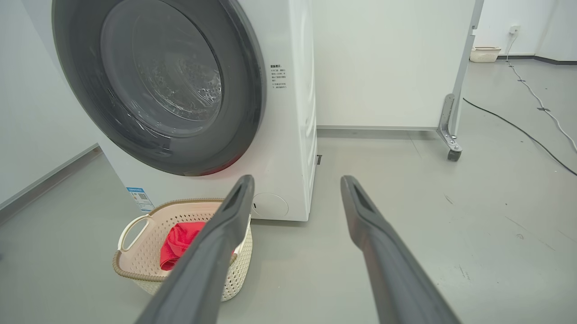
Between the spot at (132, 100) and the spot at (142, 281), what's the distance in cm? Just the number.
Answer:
43.0
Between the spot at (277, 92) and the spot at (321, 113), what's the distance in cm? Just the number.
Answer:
64.3
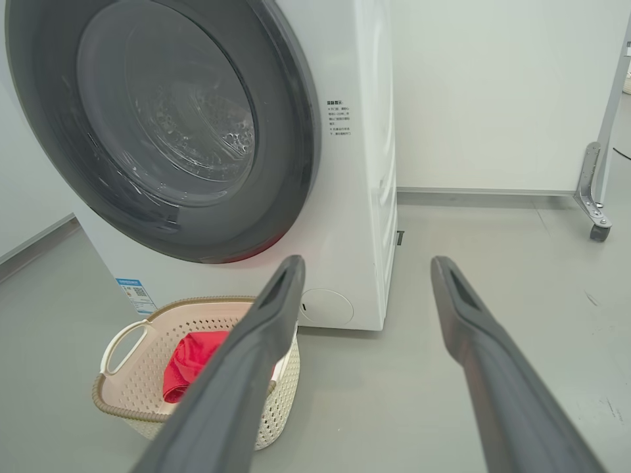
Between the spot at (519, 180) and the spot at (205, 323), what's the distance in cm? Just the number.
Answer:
95.2
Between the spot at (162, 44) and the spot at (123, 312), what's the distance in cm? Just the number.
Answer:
66.1
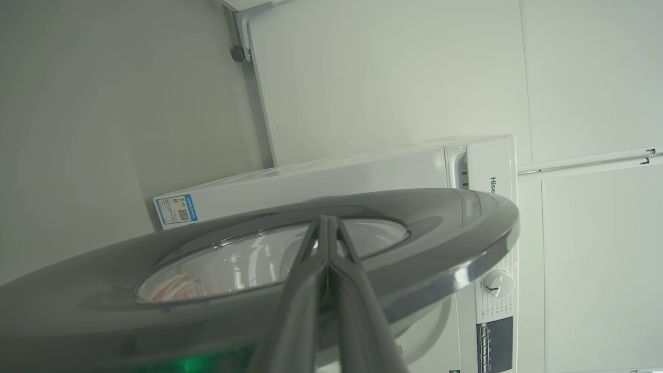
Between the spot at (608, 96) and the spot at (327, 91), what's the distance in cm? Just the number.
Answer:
97.5
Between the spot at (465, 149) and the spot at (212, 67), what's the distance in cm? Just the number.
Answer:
97.4
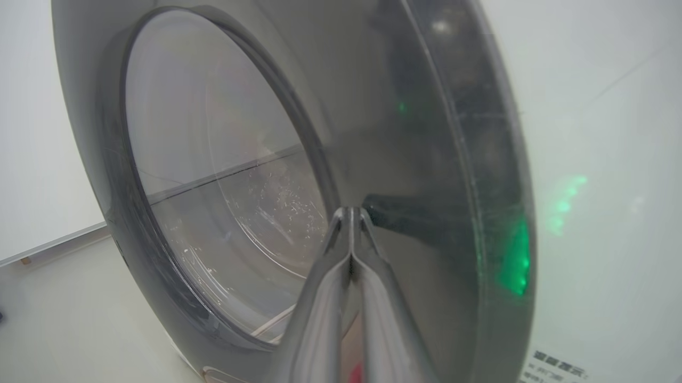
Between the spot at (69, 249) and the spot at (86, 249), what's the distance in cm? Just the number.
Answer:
4.9
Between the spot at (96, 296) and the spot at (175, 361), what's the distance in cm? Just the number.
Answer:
34.2
